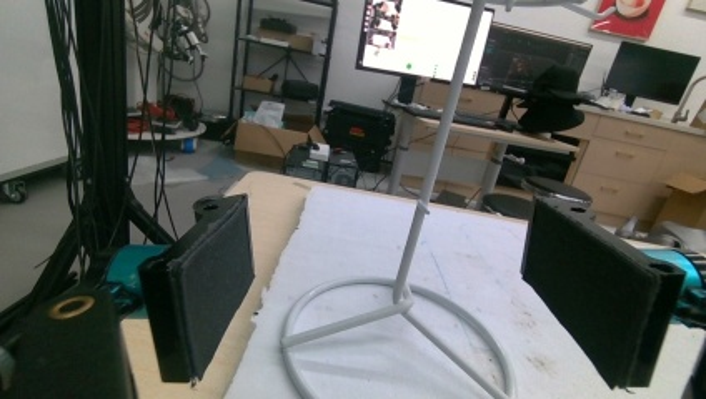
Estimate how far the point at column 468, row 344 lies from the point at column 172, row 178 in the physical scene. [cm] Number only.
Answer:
228.1
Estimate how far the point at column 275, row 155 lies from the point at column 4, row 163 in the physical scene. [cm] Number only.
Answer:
146.0
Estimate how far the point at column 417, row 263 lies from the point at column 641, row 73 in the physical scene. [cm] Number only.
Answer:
361.8
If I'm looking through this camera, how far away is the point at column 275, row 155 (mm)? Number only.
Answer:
2672
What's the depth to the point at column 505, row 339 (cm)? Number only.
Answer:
25.0
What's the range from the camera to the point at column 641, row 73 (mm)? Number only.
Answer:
2915
